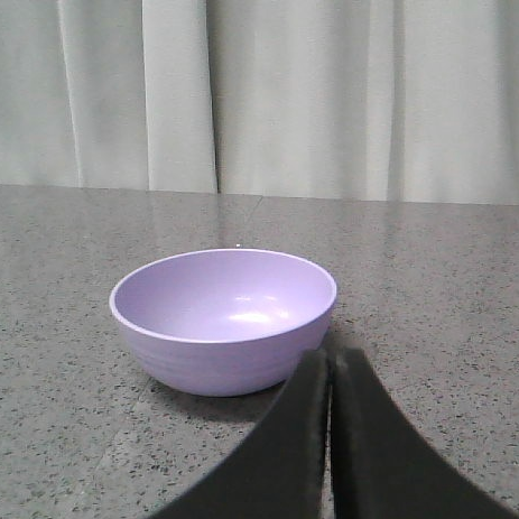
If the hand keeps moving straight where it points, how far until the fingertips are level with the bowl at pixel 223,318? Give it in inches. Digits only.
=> 9.5
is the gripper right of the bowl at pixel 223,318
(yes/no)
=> Yes.
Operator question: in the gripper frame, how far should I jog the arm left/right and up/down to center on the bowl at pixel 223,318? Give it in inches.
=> left 2.9, down 4.3
